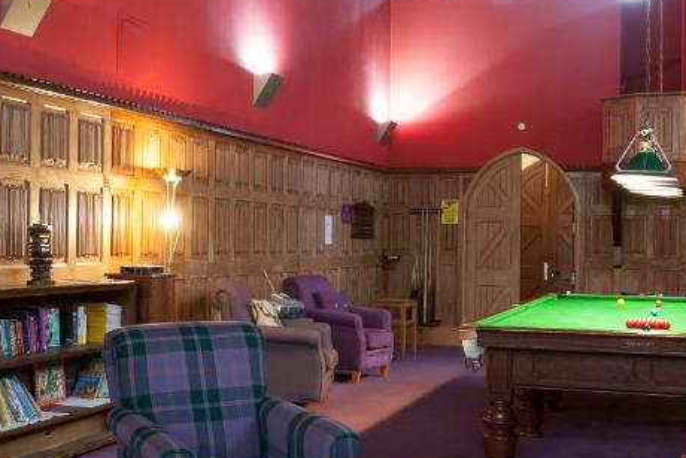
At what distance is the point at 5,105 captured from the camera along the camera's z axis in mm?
5852

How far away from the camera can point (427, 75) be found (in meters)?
13.3

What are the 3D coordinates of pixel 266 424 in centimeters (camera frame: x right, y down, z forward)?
(-32, 81, 402)

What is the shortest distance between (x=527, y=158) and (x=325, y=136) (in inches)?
202

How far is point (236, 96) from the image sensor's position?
8972mm

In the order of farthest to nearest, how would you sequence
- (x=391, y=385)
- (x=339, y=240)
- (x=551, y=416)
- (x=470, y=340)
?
(x=339, y=240), (x=391, y=385), (x=551, y=416), (x=470, y=340)

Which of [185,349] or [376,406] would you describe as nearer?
[185,349]

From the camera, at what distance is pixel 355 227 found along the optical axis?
12.1m

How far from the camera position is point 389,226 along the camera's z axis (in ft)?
43.7

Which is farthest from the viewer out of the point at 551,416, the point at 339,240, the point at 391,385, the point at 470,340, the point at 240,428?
the point at 339,240

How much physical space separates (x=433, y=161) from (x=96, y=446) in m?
7.89

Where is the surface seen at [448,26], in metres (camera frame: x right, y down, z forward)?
(1.39, -2.69, 13.14)

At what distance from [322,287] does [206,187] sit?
6.86ft

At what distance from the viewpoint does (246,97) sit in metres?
9.19

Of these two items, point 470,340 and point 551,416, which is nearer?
point 470,340

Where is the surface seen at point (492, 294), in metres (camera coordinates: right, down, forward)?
(1.94, 0.85, 12.76)

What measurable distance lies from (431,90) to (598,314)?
6.82 m

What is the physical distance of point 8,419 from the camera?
5.51 meters

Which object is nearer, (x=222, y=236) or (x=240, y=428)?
(x=240, y=428)

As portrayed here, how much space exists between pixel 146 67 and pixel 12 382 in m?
2.84

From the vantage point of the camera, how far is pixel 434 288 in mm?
12937

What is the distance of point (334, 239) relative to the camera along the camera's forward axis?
450 inches

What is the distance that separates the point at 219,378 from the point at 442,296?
29.8 ft
